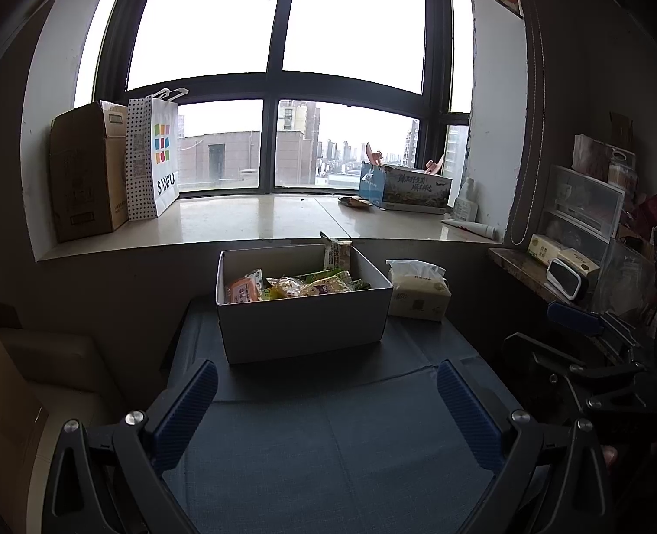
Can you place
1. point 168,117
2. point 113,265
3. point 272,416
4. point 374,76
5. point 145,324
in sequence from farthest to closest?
point 374,76 → point 168,117 → point 145,324 → point 113,265 → point 272,416

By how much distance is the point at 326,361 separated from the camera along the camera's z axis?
434 mm

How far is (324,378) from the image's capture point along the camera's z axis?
398 millimetres

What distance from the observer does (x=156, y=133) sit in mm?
656

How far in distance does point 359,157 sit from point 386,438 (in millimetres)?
1092

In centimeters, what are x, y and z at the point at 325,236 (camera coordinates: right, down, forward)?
(-0.8, -6.6, 57.8)

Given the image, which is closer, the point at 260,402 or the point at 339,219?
the point at 260,402

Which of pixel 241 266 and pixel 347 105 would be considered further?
pixel 347 105

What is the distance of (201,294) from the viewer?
0.58 meters

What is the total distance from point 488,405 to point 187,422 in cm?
10.7

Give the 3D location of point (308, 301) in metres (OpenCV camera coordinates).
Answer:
(-0.030, 0.051, 0.398)

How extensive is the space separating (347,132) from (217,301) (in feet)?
3.19

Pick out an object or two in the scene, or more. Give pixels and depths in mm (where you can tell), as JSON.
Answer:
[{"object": "white shopping bag", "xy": [155, 156], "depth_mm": 676}, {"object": "brown carton", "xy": [85, 173]}, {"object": "tissue pack", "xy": [419, 288], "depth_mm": 536}, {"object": "printed box", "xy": [406, 186], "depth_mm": 920}, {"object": "white cardboard box", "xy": [304, 325], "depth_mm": 415}, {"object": "dark blue tablecloth", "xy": [334, 451], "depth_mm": 282}]

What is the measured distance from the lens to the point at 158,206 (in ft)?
2.34

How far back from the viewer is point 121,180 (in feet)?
1.97

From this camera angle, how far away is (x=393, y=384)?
394mm

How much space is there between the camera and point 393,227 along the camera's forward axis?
74.5 cm

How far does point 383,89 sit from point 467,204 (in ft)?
2.01
